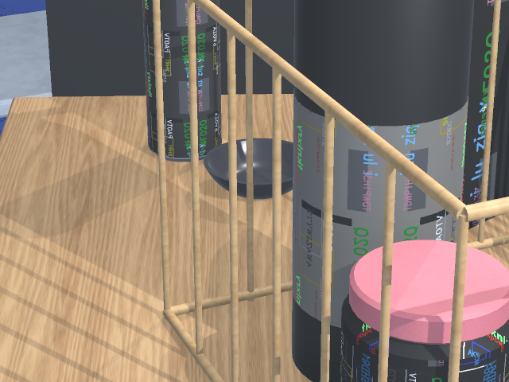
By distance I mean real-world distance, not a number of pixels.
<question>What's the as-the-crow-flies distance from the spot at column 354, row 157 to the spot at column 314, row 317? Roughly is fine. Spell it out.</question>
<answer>ten centimetres</answer>
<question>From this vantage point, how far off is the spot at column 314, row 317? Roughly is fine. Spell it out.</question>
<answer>seventy-six centimetres</answer>
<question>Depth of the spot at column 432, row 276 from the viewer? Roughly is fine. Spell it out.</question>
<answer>sixty-eight centimetres</answer>
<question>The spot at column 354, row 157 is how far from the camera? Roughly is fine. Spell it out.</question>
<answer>seventy-one centimetres</answer>
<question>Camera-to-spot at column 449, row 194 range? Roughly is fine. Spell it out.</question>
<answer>fifty centimetres</answer>
